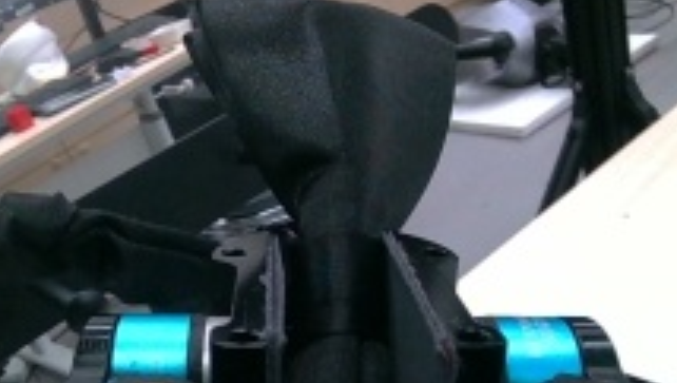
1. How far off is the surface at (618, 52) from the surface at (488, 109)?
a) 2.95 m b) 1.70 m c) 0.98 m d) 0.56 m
c
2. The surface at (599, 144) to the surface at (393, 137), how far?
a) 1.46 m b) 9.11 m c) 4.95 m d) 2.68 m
a
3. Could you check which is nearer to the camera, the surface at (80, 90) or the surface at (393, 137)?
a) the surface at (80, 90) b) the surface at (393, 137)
b
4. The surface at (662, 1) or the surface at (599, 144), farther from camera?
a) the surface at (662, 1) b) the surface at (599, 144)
a
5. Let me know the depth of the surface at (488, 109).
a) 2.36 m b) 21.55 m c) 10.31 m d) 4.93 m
a
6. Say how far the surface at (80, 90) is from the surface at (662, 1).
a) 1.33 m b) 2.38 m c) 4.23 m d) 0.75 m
b
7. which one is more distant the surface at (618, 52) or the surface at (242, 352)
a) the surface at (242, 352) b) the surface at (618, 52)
b
